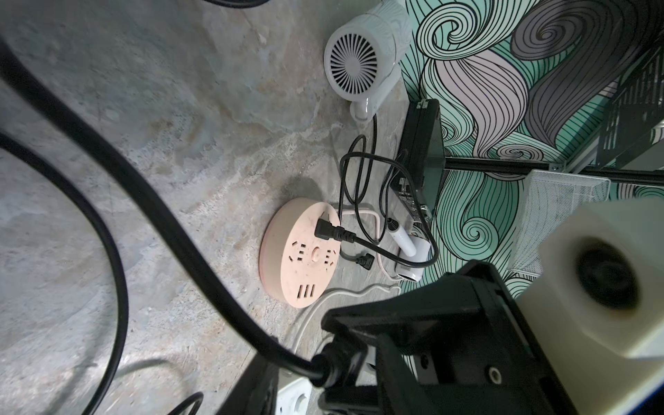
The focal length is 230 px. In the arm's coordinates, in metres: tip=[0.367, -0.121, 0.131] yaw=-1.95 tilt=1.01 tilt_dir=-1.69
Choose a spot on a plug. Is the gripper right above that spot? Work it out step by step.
Plug: at (325, 368)
Spot straight below the gripper: (177, 265)
Offset right in the picture ≈ -0.005 m (measured parallel to the ground, though from here the point appears right of the landing spot)
Offset up in the picture ≈ -0.007 m
Picture right, in the arm's axes = (cos(yaw), sin(yaw)) = (cos(-1.95), sin(-1.95)) = (-0.370, -0.929)
Picture up, in the arm's axes = (-sin(yaw), cos(yaw)) = (0.929, -0.370)
Move = offset right × picture right + offset up × picture up = -0.005 × (-0.370, -0.929) + (-0.007) × (0.929, -0.370) = (-0.005, 0.007) m
Target = tip + move = (0.367, -0.121) + (-0.005, 0.007) = (0.362, -0.114) m
Length of the move = √((-0.005)² + 0.007²) = 0.009 m
Lined up (within 0.02 m)? 0.009 < 0.02, so yes
